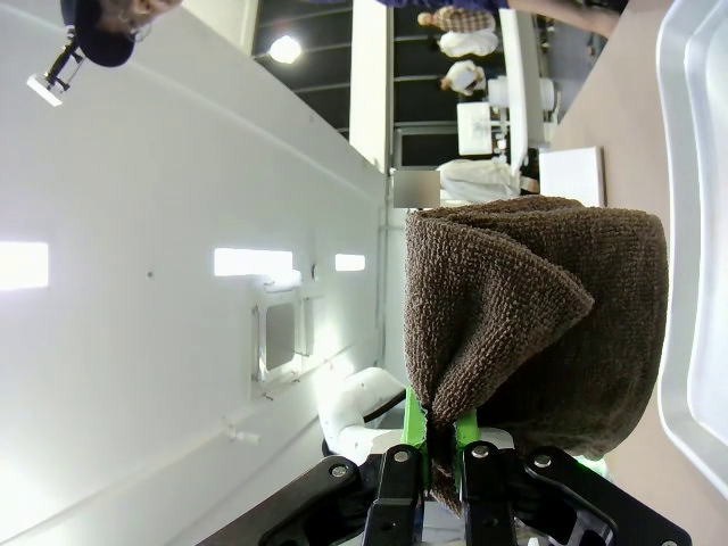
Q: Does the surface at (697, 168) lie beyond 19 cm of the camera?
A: yes
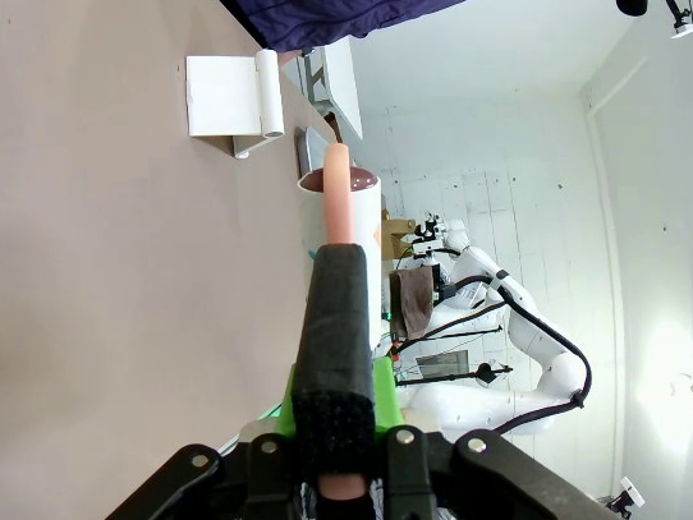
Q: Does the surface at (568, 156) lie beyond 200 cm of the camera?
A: yes
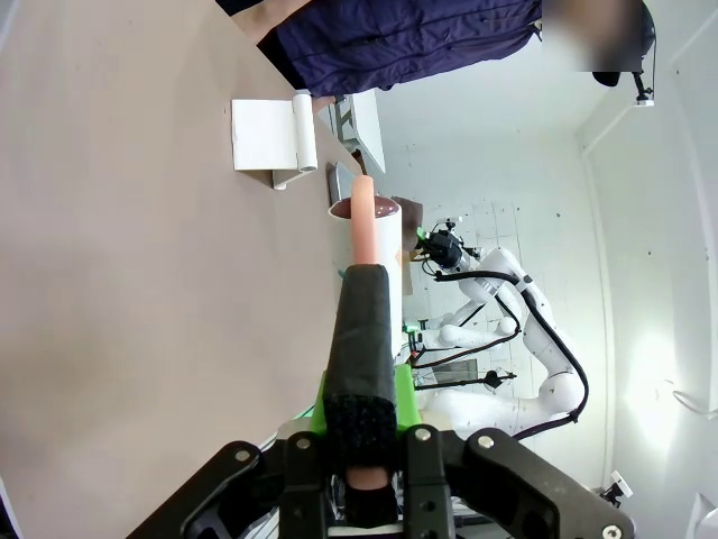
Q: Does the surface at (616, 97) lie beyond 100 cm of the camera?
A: yes
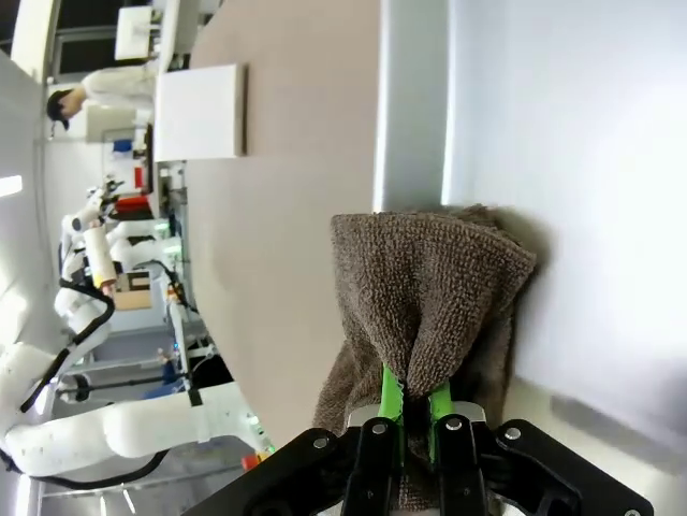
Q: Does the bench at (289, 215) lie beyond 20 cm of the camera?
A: yes
